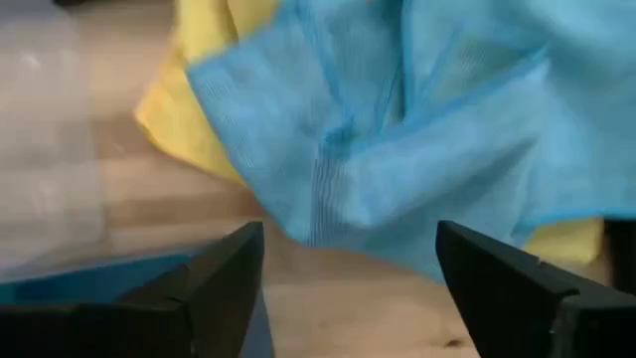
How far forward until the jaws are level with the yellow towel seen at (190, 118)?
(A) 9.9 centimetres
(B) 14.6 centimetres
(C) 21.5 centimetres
(A)
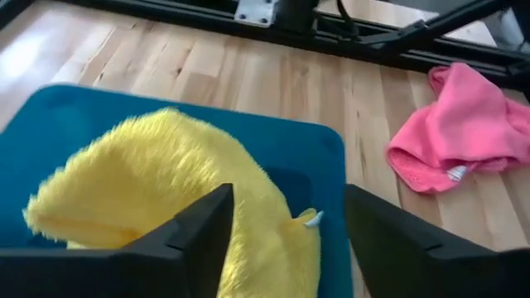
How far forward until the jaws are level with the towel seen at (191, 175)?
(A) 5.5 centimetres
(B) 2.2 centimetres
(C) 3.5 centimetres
(C)
